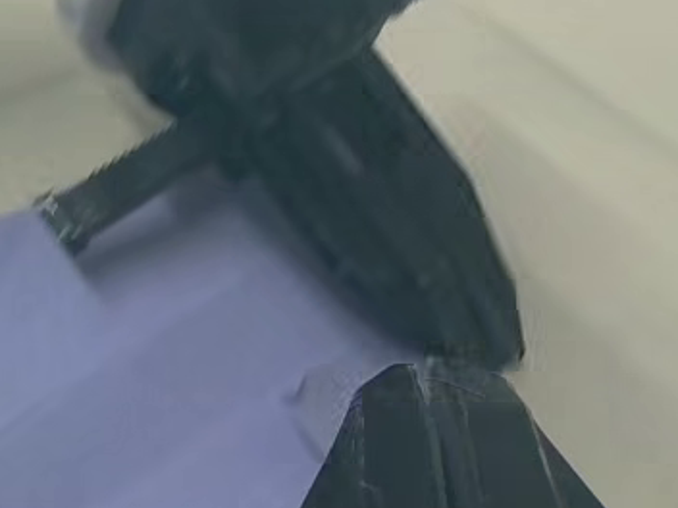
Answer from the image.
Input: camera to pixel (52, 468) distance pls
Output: 140 mm
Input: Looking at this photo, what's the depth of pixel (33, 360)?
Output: 151 mm
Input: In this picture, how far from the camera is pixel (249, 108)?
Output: 161 mm
